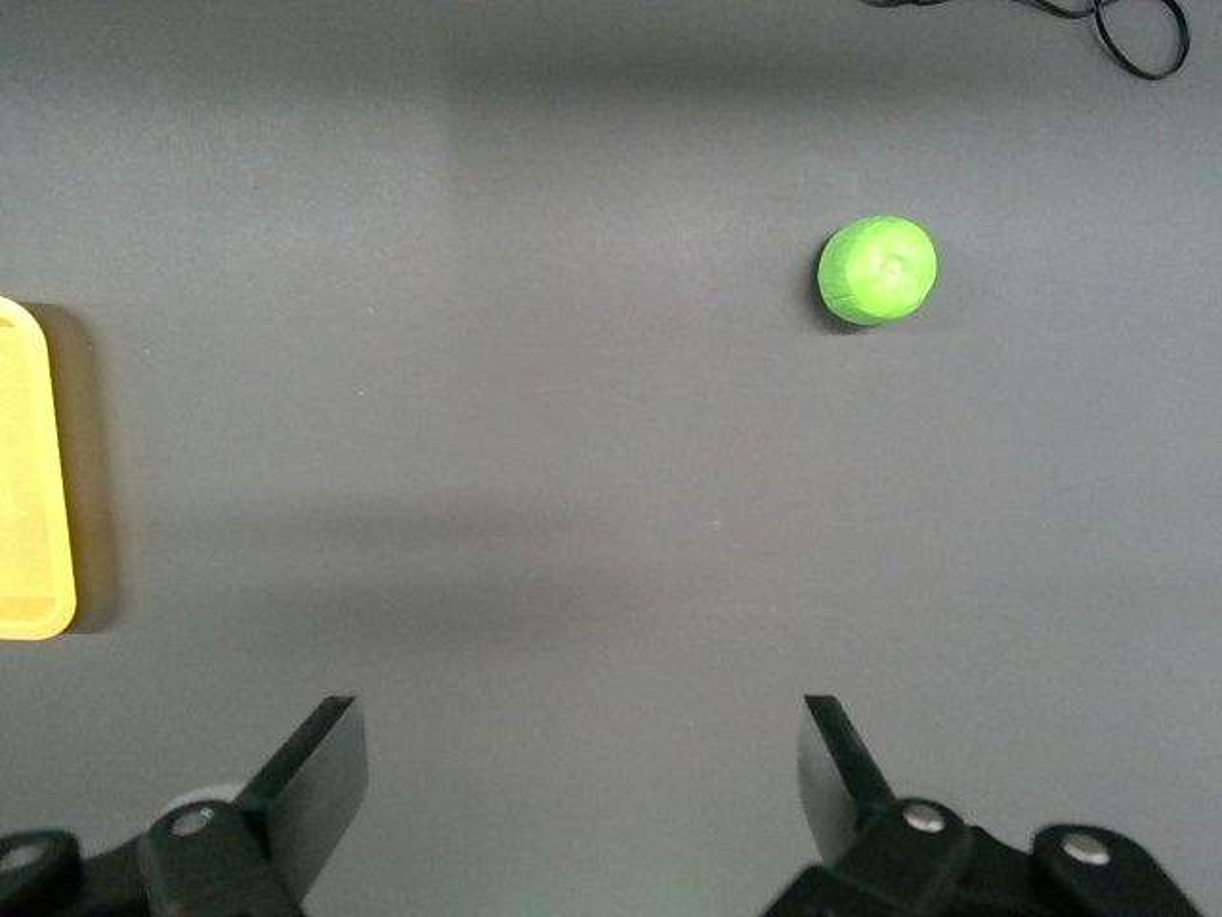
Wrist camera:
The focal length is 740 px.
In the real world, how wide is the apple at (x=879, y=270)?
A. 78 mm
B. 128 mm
A
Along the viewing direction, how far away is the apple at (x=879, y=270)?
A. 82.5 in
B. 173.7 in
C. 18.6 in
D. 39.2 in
C
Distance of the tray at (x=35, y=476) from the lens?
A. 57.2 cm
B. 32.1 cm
A
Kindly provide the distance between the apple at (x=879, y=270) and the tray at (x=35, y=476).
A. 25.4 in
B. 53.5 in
A
